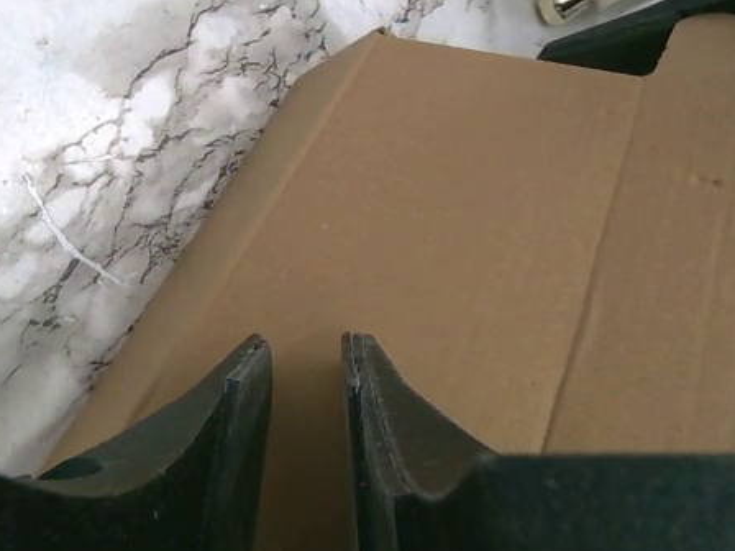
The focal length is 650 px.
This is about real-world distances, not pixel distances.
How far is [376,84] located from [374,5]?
11.1 cm

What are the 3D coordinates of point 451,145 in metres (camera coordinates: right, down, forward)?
(0.025, -0.040, 0.196)

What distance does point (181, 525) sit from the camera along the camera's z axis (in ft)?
0.22

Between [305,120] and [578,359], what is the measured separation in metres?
0.12

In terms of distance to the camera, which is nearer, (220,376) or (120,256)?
(220,376)

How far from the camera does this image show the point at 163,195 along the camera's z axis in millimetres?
218

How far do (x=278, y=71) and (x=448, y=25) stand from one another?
5.00 inches

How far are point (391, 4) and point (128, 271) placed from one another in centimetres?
19.2

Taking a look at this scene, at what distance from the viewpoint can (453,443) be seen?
84 mm

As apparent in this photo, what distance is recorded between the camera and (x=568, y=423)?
14.9cm

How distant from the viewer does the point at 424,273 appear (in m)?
0.17

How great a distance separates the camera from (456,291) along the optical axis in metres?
0.17

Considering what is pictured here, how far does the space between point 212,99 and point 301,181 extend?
0.07 m

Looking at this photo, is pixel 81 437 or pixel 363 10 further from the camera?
pixel 363 10

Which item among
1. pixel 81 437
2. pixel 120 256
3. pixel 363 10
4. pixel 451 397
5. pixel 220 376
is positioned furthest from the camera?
pixel 363 10

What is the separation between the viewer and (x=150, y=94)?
219 millimetres

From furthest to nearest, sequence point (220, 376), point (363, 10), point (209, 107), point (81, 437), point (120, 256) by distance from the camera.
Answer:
point (363, 10) → point (209, 107) → point (120, 256) → point (81, 437) → point (220, 376)

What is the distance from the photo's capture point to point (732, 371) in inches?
5.80

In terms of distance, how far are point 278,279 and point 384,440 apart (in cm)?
9.4

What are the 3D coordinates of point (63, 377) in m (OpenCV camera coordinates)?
(-0.091, 0.031, 0.189)

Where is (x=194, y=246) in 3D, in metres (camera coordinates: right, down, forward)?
(-0.058, -0.010, 0.214)

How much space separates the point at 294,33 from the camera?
26.8cm

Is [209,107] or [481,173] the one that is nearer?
[481,173]
